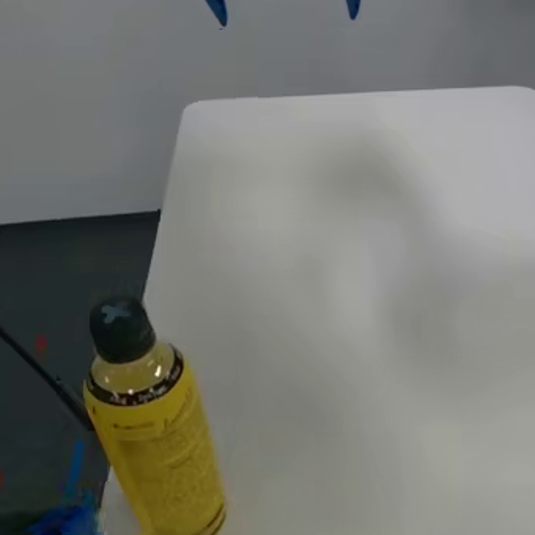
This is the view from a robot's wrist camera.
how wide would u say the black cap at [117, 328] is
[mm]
A gripper closing on the black cap at [117, 328] needs an opening of about 30 mm.
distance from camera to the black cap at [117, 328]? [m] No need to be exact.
Looking through the camera, the black cap at [117, 328] is about 0.32 m away.
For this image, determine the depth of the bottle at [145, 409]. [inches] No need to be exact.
The bottle at [145, 409] sits 13 in from the camera.
